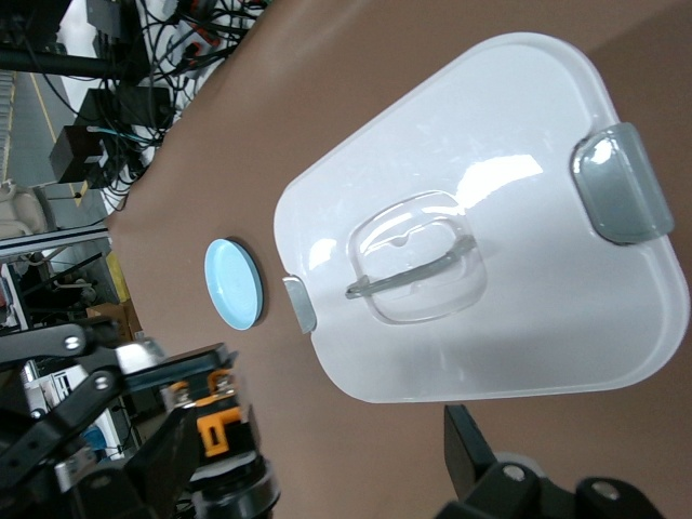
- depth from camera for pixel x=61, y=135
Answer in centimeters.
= 106.4
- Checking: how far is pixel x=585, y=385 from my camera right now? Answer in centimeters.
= 26.9
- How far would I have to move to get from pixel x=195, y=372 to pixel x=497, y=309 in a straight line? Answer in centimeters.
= 20.7
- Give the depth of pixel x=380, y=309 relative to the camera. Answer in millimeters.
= 382
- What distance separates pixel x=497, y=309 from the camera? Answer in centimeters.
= 29.9
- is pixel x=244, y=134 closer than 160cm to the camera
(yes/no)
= Yes
